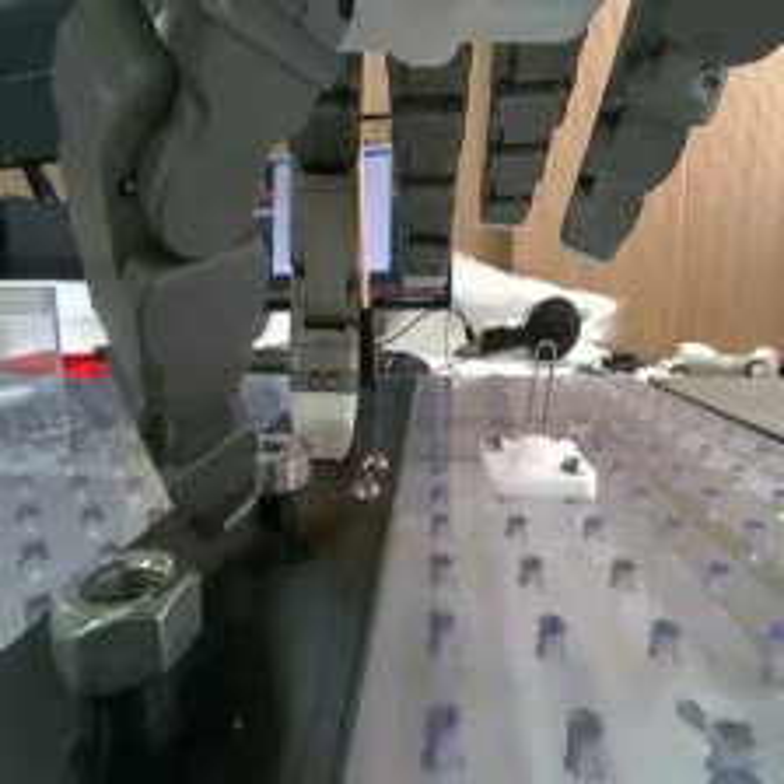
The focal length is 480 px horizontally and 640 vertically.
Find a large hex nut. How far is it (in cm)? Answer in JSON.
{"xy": [120, 624], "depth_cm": 6.5}
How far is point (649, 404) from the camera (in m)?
0.301
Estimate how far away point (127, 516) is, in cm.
16.4
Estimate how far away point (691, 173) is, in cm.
247.5
